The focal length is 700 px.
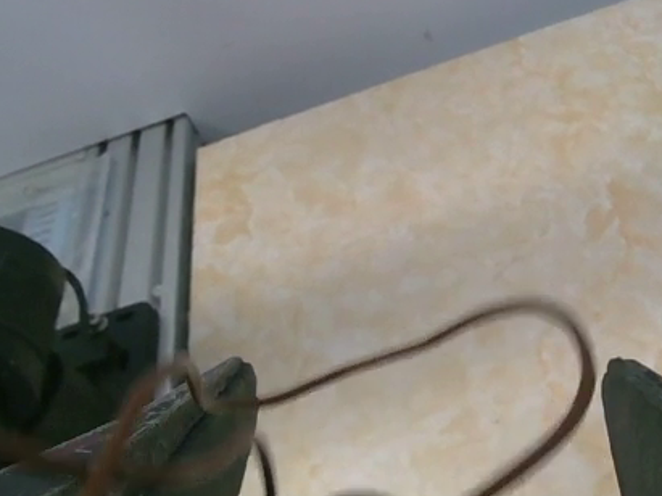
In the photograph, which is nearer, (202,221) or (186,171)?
(202,221)

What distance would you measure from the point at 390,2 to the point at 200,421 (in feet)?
1.628

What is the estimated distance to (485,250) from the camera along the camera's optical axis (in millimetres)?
395

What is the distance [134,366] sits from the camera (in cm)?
42.1

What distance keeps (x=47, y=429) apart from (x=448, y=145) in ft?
0.950

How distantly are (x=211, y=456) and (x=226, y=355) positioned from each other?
0.294 metres

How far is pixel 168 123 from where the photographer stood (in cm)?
61.6

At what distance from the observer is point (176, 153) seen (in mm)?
578

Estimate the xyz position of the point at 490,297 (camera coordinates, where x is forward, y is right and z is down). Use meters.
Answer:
(0.371, 0.087, 0.027)

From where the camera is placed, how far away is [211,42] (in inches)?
22.60

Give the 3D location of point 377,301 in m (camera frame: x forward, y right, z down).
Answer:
(0.399, 0.028, 0.031)

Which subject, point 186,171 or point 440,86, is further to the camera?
point 186,171

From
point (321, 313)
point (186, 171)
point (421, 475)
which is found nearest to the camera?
point (421, 475)

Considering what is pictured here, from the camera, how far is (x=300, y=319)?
1.353ft

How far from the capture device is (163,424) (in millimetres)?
109

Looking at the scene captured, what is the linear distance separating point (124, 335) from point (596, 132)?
0.316 m

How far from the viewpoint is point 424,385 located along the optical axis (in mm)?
349

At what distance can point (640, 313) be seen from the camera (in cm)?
32.8

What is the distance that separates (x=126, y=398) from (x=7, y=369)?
0.116 meters

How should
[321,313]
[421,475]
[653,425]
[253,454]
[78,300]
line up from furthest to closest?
[78,300] > [321,313] > [253,454] > [421,475] > [653,425]

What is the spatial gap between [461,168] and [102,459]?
14.99 inches

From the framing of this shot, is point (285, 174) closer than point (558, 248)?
No

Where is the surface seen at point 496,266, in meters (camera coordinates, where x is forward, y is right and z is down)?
(0.383, 0.094, 0.010)
